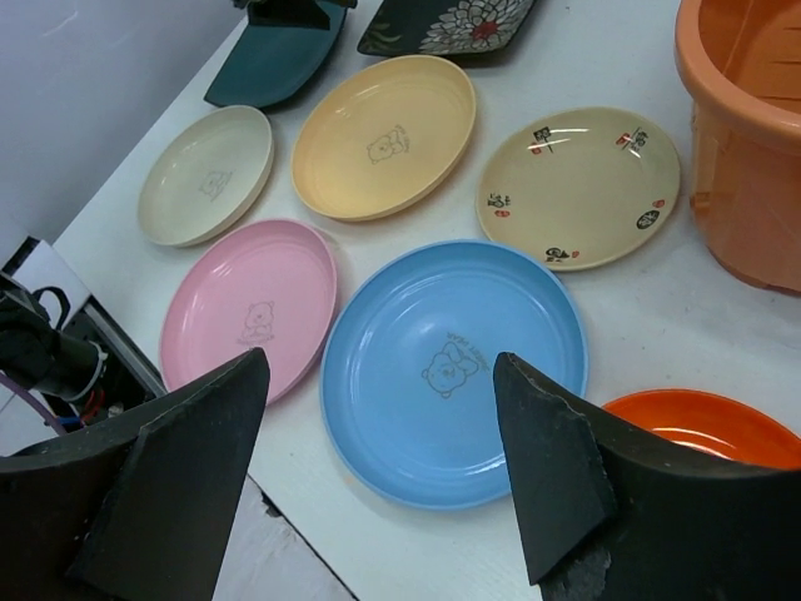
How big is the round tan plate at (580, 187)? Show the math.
True size ≈ 14.8 cm
Opposite edges: (479, 189), (678, 189)
Apparent size = 678 − 479 = 199 px
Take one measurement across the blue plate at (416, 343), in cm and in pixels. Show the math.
True size ≈ 19.7 cm
Opposite edges: (363, 483), (532, 260)
Apparent size = √((532 − 363)² + (483 − 260)²) = 280 px
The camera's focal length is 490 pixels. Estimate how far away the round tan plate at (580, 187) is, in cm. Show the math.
Distance = focal length × true size / apparent size = 490 × 14.8 / 199 = 36.4 cm
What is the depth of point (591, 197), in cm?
38.0
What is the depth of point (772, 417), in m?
0.28
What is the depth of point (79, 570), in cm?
6.6
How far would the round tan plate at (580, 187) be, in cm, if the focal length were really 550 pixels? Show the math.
Distance = focal length × true size / apparent size = 550 × 14.8 / 199 = 40.9 cm
